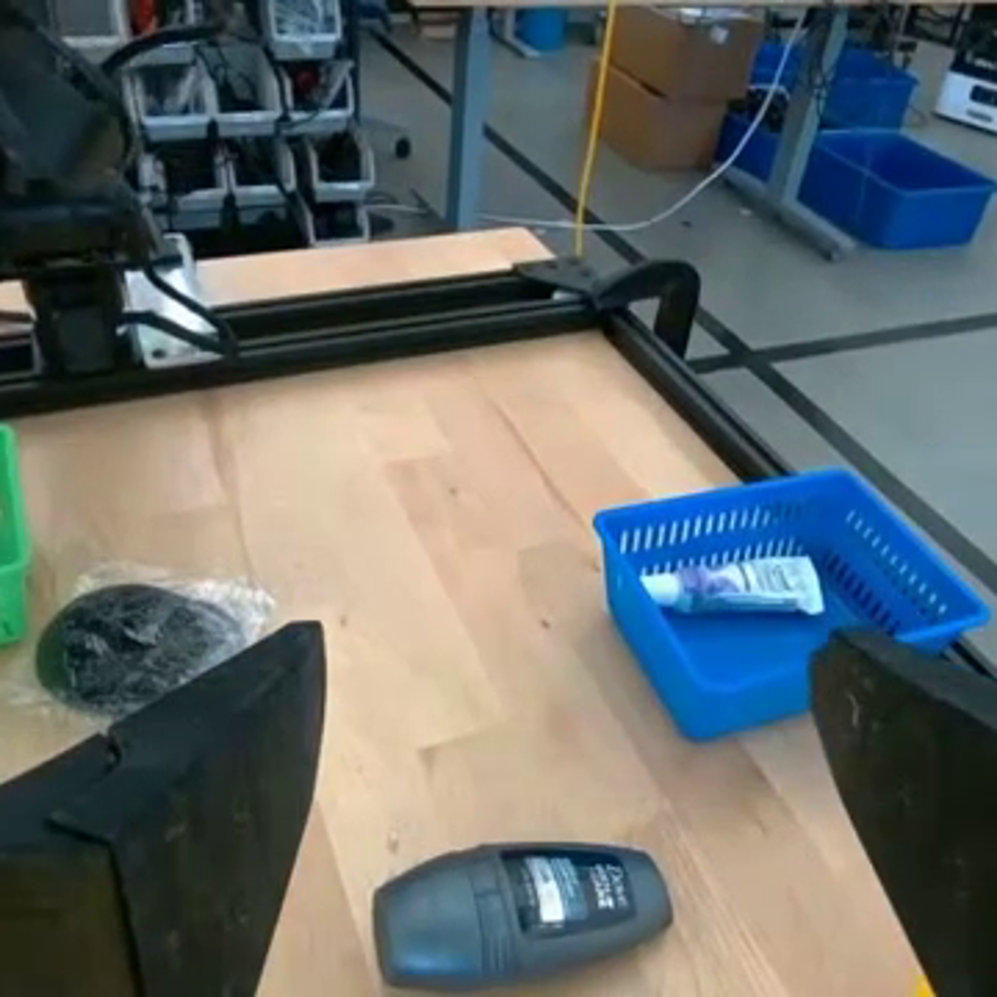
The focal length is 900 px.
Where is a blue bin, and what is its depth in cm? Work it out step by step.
Location: (865, 563)
Opposite edges: (623, 634), (926, 548)
Span in the image = √((926 - 623)² + (634 - 548)²) = 315 px
Actual span ≈ 15.4 cm
Distance from the camera = focal length × actual span / span in the image = 900 × 15.4 / 315 = 44.0 cm
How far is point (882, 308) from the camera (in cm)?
261.6
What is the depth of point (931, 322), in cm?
257.6
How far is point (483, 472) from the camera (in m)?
0.547
